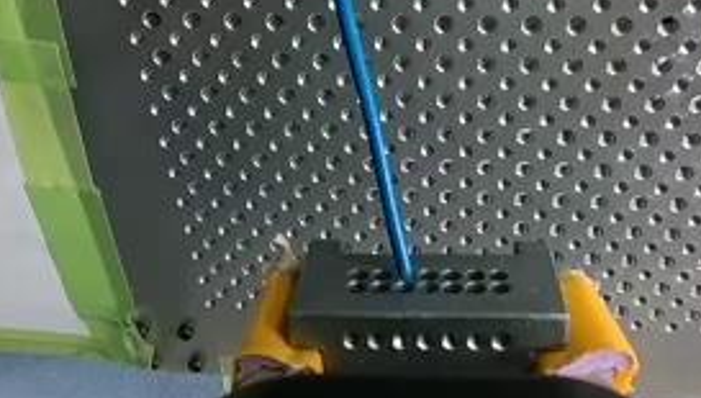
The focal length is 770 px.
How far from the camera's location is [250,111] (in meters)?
0.401

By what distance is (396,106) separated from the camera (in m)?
0.384

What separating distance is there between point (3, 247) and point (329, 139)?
0.231 metres

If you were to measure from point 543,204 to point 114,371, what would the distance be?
0.422 metres

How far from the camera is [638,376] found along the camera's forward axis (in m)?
0.473

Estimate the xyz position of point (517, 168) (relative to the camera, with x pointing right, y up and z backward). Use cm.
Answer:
(8.7, 1.6, -39.5)

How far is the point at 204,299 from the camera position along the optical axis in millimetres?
494

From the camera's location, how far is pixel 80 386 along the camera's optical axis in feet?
2.211

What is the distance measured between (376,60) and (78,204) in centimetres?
20.4

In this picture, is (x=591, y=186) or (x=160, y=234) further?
(x=160, y=234)

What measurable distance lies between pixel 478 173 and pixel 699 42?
125mm

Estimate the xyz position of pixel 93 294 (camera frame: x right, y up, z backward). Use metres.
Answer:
(-0.162, -0.060, -0.510)

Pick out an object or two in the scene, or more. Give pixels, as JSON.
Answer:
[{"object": "black connector", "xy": [430, 299]}, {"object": "thin blue cable", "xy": [358, 68]}]

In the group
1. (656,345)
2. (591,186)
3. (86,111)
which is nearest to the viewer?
(591,186)

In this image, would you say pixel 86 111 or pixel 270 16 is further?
pixel 86 111

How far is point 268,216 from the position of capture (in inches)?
17.54

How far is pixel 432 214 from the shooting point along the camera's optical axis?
0.424 m

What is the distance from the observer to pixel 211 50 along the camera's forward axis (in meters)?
0.383
